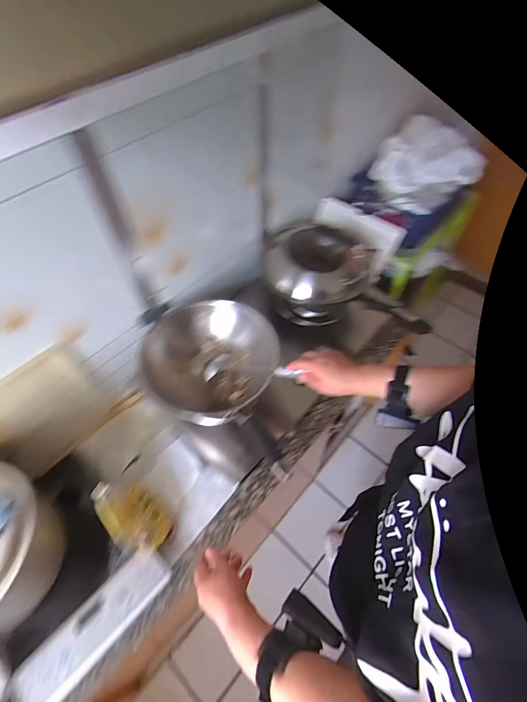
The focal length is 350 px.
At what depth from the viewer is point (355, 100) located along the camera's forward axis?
2.854 ft

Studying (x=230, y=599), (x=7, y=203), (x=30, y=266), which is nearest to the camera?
(x=230, y=599)

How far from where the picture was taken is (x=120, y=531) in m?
0.684

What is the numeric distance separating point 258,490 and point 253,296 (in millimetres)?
535

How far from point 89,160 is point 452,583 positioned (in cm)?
66.3

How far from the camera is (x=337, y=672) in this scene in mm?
350

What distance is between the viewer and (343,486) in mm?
1288

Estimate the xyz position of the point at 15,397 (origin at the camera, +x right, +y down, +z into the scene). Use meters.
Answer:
(-0.461, 0.087, 0.661)

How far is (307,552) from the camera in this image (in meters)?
1.231

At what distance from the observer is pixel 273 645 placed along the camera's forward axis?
0.371 m

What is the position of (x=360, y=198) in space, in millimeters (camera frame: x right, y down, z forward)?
(280, -439, 1022)

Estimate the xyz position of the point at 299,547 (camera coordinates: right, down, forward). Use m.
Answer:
(0.126, 0.682, 1.234)

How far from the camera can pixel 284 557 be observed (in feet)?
4.006

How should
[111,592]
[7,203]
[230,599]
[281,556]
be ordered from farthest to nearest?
[281,556], [111,592], [7,203], [230,599]

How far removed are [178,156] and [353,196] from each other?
0.586 meters

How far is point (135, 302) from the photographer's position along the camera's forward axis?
0.760 m

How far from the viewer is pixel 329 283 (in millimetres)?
858

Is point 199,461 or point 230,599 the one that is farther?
point 199,461

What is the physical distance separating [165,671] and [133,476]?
679mm

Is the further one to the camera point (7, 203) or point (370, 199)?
point (370, 199)

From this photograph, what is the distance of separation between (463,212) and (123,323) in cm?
103.3

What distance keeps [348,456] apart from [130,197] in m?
1.119

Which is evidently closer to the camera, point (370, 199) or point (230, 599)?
point (230, 599)
